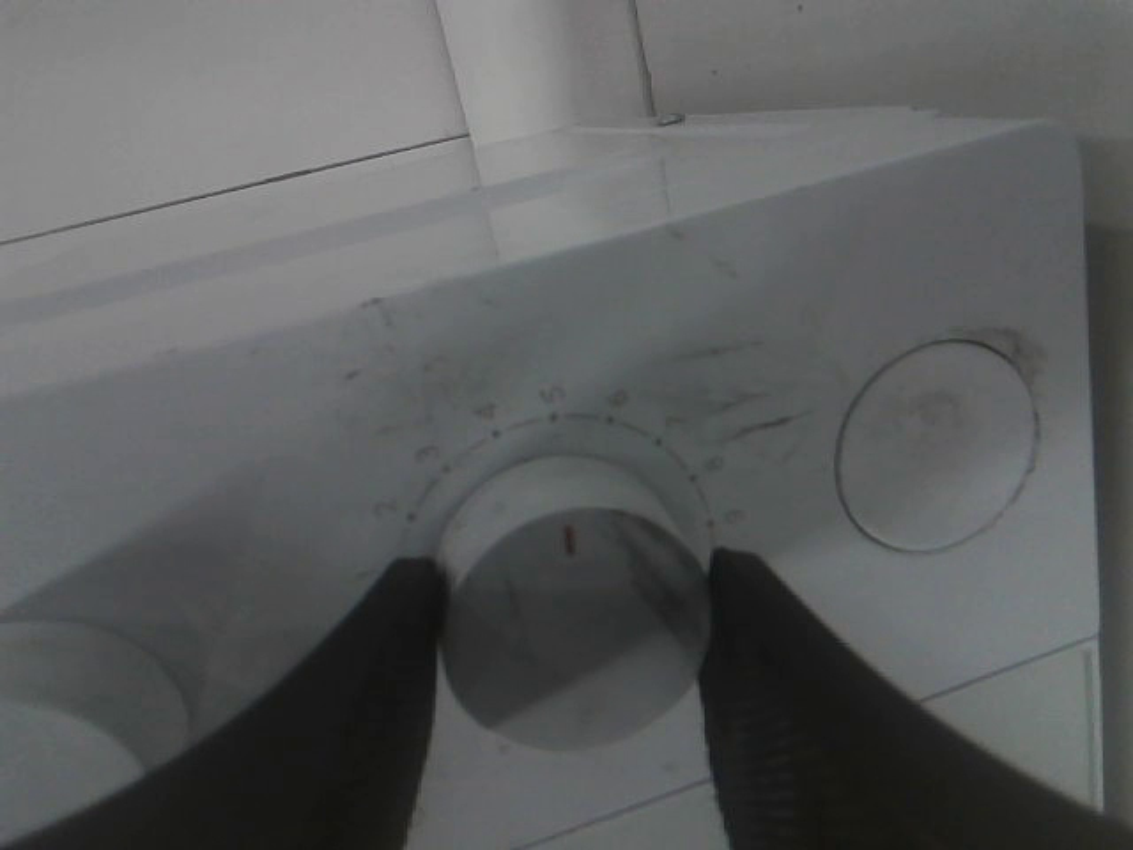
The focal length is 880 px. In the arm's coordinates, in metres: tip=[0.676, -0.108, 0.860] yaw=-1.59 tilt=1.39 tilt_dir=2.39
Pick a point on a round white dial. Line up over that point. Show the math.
Round white dial: pixel (569, 569)
Where the gripper would land: (568, 620)
Error right in the image ≈ -0.004 m
Error up in the image ≈ 0.009 m
Image right, in the arm's axes = (cos(yaw), sin(yaw)) = (cos(-1.59), sin(-1.59)) = (-0.019, -1.000)
Image up, in the arm's axes = (-sin(yaw), cos(yaw)) = (1.000, -0.019)
Move = error right × image right + error up × image up = -0.004 × (-0.019, -1.000) + 0.009 × (1.000, -0.019) = (0.009, 0.004) m
Target = tip + move = (0.676, -0.108) + (0.009, 0.004) = (0.685, -0.104) m
Distance to move = √(0.009² + 0.004²) = 0.010 m
Lined up before moving (within 0.02 m)? 0.010 < 0.02, so yes
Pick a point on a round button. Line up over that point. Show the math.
Round button: pixel (933, 443)
Where the gripper would land: (568, 620)
Error right in the image ≈ -0.013 m, ignoring height (the point only appears right of the landing spot because of the viewpoint)
Error up in the image ≈ -0.012 m, ignoring height (the point only appears above the landing spot because of the viewpoint)
Image right, in the arm's axes = (cos(yaw), sin(yaw)) = (cos(-1.59), sin(-1.59)) = (-0.019, -1.000)
Image up, in the arm's axes = (-sin(yaw), cos(yaw)) = (1.000, -0.019)
Move = error right × image right + error up × image up = -0.013 × (-0.019, -1.000) + (-0.012) × (1.000, -0.019) = (-0.012, 0.013) m
Target = tip + move = (0.676, -0.108) + (-0.012, 0.013) = (0.664, -0.095) m
Distance to move = √((-0.012)² + 0.013²) = 0.018 m
Lined up before moving (within 0.02 m)? 0.018 < 0.02, so yes
